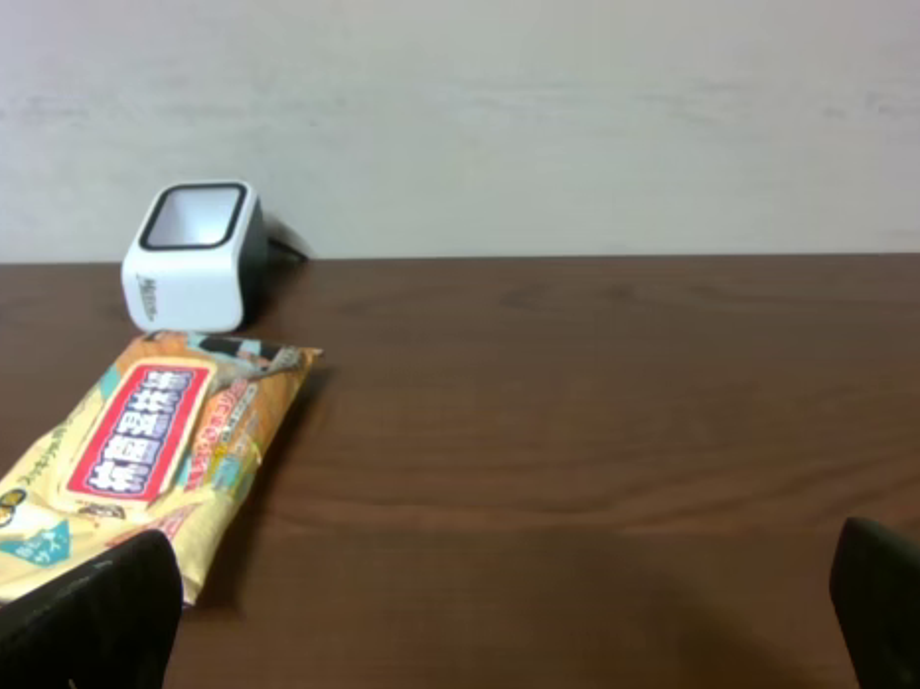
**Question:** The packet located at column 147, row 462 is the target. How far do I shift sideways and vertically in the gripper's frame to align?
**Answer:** Left 16.6 cm, down 10.2 cm

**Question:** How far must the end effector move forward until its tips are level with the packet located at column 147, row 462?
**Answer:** Roughly 18.1 cm

